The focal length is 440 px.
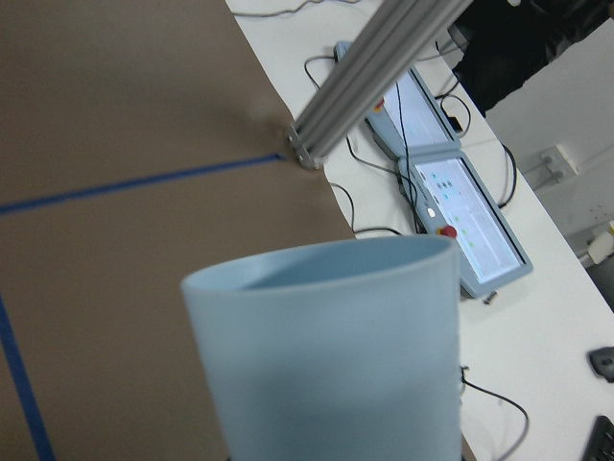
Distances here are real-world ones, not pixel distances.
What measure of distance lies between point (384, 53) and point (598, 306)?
867mm

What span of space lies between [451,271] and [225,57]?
1.932 feet

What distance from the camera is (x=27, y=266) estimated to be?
0.395 metres

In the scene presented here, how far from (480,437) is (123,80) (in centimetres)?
71.3

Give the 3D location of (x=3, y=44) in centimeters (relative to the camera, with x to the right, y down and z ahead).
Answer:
(-33.3, -20.1, 48.1)

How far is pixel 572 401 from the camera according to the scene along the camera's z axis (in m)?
0.818

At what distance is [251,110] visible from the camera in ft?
2.011

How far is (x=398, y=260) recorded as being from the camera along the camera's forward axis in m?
0.173

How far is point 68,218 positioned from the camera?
1.416 ft

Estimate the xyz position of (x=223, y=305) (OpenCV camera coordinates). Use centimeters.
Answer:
(-2.1, 1.9, 11.1)

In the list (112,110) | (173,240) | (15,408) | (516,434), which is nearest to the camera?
(15,408)

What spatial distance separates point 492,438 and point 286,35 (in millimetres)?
826

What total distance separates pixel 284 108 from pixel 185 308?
336 millimetres

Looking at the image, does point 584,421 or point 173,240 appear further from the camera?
point 584,421

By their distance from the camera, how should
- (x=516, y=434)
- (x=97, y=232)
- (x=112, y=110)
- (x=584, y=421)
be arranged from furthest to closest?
(x=584, y=421) → (x=516, y=434) → (x=112, y=110) → (x=97, y=232)

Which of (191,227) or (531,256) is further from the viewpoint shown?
(531,256)

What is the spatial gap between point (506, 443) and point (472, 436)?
0.071 metres

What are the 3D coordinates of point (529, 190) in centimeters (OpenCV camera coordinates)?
(54.0, -9.4, 108.5)

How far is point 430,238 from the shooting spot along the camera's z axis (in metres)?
0.172

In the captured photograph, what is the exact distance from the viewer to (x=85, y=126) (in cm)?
48.5

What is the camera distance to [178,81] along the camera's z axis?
575 millimetres

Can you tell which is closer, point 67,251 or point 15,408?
point 15,408

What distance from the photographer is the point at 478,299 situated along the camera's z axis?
821 mm
